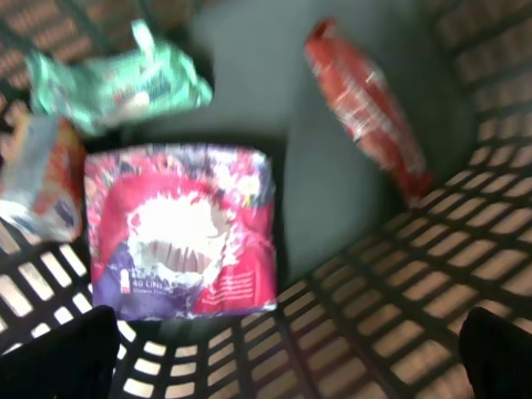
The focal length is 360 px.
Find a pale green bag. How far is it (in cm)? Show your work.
Position in the image: (110, 92)
Opposite edges: (31, 103), (189, 57)
Span in pixels = sqrt((189 - 31)**2 + (103 - 57)**2) = 165 px
Actual span ~ 10.8 cm
Distance from the camera = focal length * actual span / span in pixels = 360 * 10.8 / 165 = 23.6 cm
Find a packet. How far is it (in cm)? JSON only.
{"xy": [36, 203], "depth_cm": 21.0}
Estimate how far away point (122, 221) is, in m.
0.24
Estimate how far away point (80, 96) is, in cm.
24.4
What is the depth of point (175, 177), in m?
0.24
